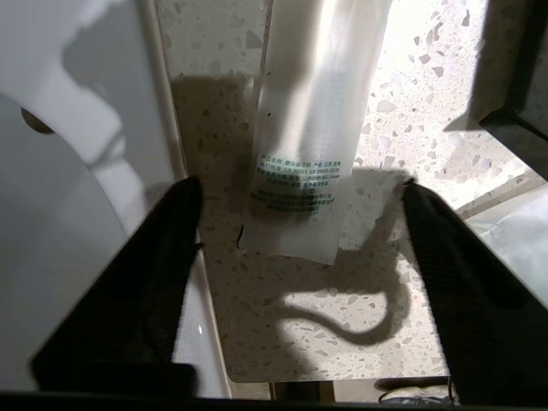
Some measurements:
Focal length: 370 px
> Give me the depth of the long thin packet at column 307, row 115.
approx. 10.4 centimeters
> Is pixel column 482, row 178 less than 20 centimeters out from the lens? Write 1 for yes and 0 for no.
1
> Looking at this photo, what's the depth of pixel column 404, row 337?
approx. 16.2 centimeters
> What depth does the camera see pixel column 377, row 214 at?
approx. 13.5 centimeters
